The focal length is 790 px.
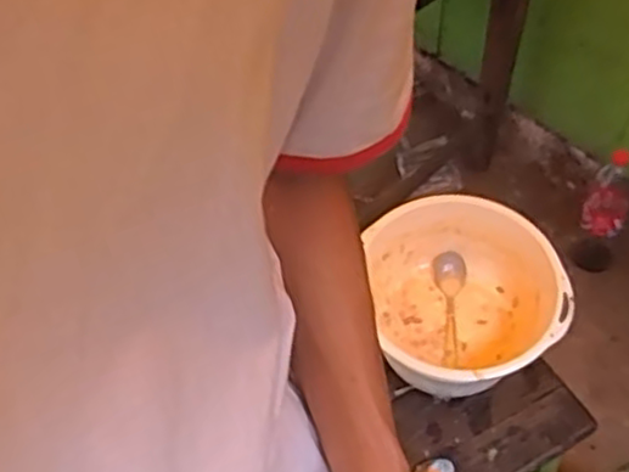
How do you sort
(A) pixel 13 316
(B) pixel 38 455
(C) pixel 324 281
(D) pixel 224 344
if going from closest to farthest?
(A) pixel 13 316 → (B) pixel 38 455 → (D) pixel 224 344 → (C) pixel 324 281

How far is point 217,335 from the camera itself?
0.343 meters

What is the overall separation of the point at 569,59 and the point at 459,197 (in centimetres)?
76.3

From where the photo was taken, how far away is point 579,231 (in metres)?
1.727

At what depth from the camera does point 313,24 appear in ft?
0.944

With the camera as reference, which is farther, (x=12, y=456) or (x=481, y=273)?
(x=481, y=273)

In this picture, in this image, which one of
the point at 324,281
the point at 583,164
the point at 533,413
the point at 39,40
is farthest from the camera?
the point at 583,164

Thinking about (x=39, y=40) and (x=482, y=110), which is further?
(x=482, y=110)

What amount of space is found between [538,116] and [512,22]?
0.373m

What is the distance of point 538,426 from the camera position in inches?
38.62

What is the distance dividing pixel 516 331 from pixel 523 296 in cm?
4.8

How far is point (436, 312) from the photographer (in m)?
0.997

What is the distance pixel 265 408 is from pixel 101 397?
0.340ft

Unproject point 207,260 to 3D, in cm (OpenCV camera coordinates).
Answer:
(-4.1, 1.0, 30.3)

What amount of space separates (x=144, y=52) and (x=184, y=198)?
2.35 inches

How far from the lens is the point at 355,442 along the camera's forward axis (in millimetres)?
435

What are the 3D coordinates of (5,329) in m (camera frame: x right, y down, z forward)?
(-0.097, 0.029, 0.250)

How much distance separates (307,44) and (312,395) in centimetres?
22.9

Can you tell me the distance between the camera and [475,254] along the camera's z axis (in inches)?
40.48

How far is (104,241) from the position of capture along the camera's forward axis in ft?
0.848

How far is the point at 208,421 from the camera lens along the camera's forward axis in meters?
0.355

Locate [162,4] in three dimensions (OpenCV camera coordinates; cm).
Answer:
(-4.2, -6.5, 22.1)

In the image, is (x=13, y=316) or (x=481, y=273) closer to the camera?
(x=13, y=316)
